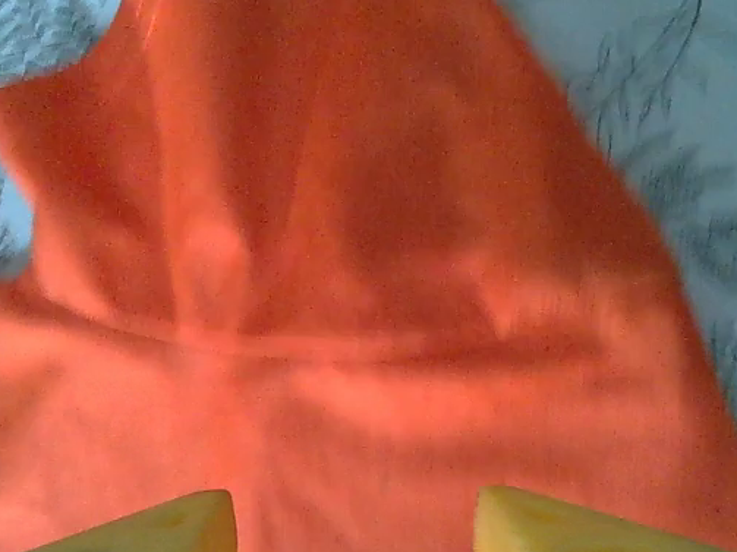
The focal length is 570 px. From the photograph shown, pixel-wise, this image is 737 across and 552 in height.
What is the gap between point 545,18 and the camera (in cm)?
12.7

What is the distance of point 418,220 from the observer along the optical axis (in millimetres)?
134

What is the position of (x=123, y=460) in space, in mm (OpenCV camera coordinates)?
(-78, 59, 177)

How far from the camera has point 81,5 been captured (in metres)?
0.17

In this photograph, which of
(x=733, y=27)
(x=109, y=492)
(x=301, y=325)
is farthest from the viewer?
(x=109, y=492)

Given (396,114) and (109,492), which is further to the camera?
(109,492)

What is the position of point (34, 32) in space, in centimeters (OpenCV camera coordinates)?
(-10.4, -7.5, 17.5)

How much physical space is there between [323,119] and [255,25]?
1.08 inches

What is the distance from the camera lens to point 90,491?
0.600 ft

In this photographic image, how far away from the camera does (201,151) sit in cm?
14.2

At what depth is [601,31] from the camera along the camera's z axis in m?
0.12

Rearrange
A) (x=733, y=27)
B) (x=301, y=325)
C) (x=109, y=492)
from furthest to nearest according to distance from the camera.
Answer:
(x=109, y=492) → (x=301, y=325) → (x=733, y=27)

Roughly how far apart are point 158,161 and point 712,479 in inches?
5.95

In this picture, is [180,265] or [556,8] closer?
[556,8]

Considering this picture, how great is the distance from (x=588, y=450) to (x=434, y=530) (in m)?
0.04

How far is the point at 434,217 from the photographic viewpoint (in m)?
0.13

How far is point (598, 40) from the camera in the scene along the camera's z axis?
0.12 metres

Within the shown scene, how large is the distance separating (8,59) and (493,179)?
0.520 feet

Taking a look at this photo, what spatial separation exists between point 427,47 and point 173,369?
0.11m

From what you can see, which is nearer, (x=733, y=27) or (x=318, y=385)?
(x=733, y=27)

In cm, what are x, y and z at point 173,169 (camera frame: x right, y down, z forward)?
(-5.1, -2.8, 14.7)

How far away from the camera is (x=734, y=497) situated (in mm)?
121

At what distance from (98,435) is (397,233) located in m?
0.12
